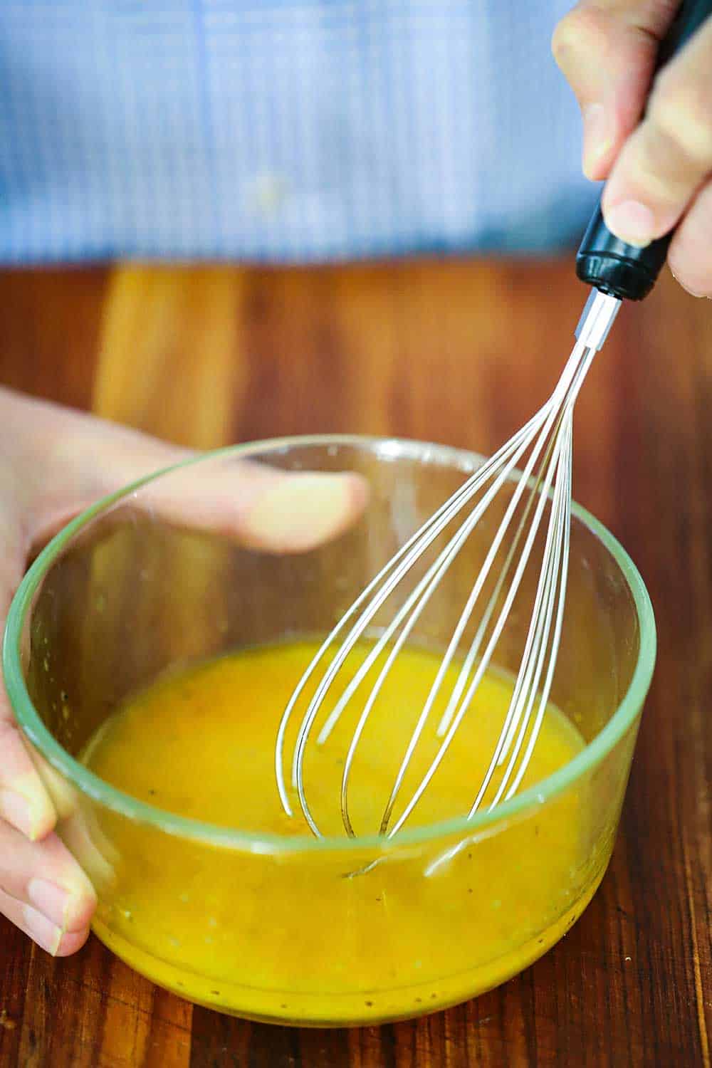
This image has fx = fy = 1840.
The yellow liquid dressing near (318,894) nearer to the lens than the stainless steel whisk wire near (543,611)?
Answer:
Yes.
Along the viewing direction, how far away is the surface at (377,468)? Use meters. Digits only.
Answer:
0.475
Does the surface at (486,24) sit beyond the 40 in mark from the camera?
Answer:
No.
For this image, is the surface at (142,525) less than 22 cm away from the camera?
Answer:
No.
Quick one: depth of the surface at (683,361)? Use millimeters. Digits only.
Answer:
597
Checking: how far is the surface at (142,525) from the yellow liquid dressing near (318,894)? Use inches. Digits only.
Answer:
5.3
